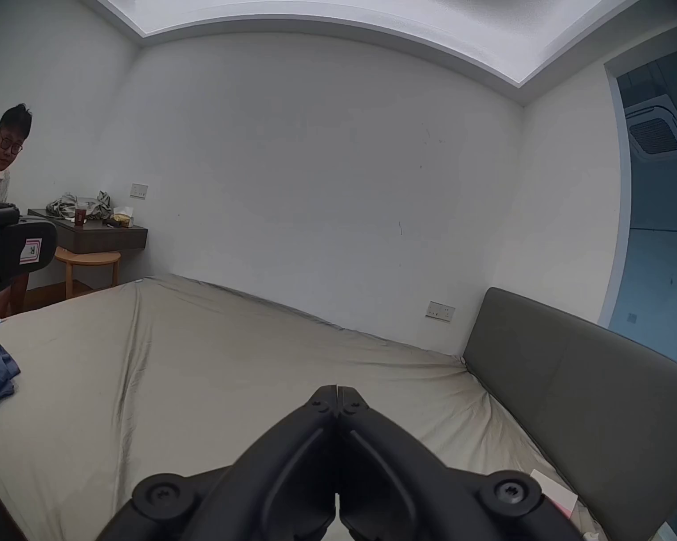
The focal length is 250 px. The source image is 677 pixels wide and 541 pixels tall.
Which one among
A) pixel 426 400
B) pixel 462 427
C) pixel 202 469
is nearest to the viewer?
pixel 202 469

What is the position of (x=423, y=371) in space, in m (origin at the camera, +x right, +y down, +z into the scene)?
(0.423, 0.494, 1.133)

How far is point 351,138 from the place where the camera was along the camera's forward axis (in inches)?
53.27

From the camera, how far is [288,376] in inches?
31.44

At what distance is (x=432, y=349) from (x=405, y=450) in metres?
1.60

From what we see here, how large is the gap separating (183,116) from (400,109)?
56.84 inches

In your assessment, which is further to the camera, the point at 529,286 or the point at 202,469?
the point at 529,286

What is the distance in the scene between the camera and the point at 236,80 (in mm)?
1304

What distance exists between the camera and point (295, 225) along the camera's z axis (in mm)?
1413

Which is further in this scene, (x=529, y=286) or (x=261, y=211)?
(x=261, y=211)

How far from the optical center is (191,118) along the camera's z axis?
1.33m

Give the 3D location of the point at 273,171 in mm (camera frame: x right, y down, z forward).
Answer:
(-379, -584, 1379)

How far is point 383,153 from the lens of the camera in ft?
4.46

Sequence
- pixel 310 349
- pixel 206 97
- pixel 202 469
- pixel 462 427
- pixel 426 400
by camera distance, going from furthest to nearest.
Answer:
pixel 206 97
pixel 310 349
pixel 426 400
pixel 462 427
pixel 202 469

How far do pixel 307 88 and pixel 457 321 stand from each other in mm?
1738

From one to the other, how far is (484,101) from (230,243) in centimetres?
193.1

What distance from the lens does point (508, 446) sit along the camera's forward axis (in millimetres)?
612

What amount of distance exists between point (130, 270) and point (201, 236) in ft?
2.34

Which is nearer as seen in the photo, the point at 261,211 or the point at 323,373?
the point at 323,373

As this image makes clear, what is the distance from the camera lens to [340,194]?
1.39 meters

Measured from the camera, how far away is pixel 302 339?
3.708 ft

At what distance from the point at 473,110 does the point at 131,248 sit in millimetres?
2433

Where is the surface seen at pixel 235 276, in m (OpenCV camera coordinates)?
(-0.623, 0.033, 1.452)
